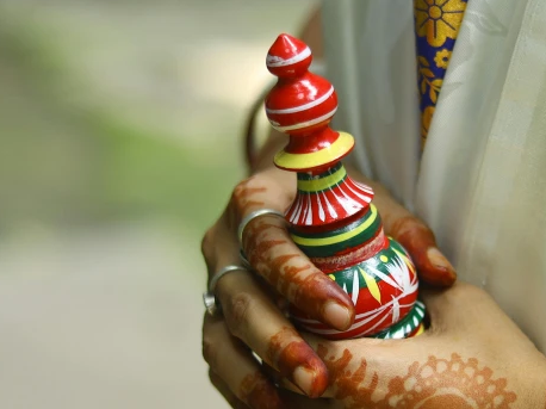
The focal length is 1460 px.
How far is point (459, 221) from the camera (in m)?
0.587
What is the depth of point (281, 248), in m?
0.557
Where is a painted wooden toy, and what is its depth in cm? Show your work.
Pixel: (336, 205)
Edge pixels: (274, 41), (386, 336)
Span in the image = √((386 − 274)² + (336 − 41)²) = 316 px
True span ≈ 11.7 cm
Depth = focal length × true span / span in the image = 1460 × 11.7 / 316 = 54.1 cm
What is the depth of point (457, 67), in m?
0.568
